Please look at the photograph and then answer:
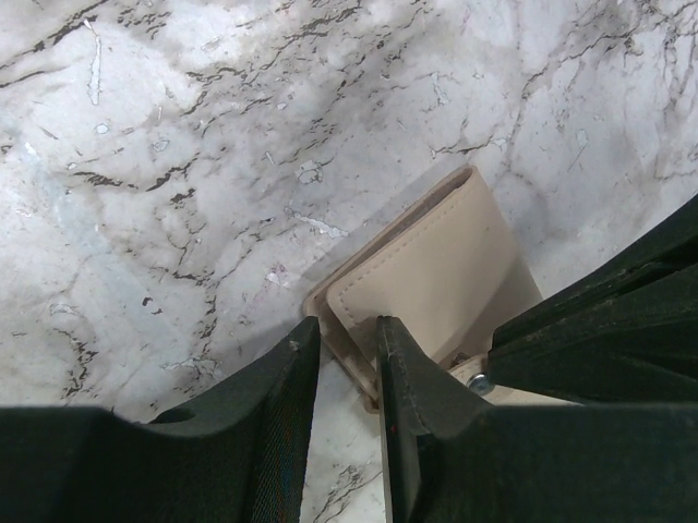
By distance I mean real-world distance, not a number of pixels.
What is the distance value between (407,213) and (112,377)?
0.343 feet

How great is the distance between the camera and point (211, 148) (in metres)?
0.137

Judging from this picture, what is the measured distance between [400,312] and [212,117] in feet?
0.269

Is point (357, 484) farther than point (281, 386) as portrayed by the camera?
Yes

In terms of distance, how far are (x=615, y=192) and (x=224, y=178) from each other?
0.182 meters

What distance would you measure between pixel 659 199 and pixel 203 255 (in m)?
0.226

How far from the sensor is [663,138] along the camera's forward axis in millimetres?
231

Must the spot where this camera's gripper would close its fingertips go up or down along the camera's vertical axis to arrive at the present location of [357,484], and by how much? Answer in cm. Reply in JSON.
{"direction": "down", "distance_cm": 6.2}

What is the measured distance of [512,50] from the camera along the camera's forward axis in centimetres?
18.1

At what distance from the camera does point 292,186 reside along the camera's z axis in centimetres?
14.9

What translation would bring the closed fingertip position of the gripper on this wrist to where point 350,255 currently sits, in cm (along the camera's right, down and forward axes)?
(0.1, -2.2, 1.1)

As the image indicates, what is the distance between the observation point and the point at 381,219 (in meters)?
0.164

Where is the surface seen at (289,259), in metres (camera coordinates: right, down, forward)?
(-0.019, 0.000, 0.151)

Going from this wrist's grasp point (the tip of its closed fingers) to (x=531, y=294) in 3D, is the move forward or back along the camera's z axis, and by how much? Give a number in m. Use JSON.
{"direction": "forward", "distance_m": 0.031}

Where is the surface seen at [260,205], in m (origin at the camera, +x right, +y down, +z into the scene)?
(-0.027, -0.017, 0.145)

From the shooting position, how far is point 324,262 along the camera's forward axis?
0.157 meters

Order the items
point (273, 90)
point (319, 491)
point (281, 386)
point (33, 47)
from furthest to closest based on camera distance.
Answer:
1. point (319, 491)
2. point (273, 90)
3. point (33, 47)
4. point (281, 386)

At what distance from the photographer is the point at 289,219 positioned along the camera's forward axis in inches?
5.90

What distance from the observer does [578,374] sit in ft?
0.427

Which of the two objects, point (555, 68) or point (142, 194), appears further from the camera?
point (555, 68)

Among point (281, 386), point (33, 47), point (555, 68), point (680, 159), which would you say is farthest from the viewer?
point (680, 159)

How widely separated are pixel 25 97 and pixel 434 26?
0.411 ft

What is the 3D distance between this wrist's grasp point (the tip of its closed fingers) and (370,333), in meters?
0.008

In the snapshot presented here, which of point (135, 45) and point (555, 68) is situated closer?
point (135, 45)

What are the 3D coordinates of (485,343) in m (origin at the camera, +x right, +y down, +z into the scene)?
(0.049, 0.029, 0.167)

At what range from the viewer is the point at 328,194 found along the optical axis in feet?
0.507

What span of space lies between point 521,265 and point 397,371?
9.9cm
